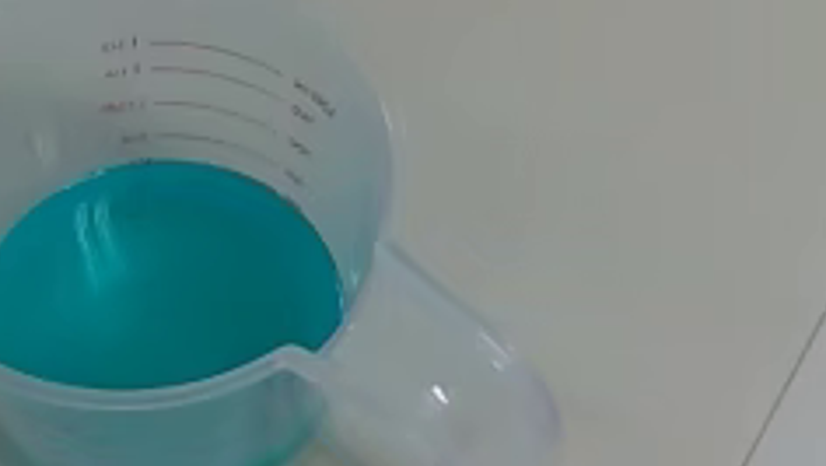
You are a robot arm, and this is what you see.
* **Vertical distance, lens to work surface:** 12.0 inches
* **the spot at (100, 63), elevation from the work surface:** 2.6 inches
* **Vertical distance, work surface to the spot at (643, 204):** 0.0 inches
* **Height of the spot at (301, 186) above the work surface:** 1.9 inches
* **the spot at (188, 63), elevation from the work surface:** 2.7 inches
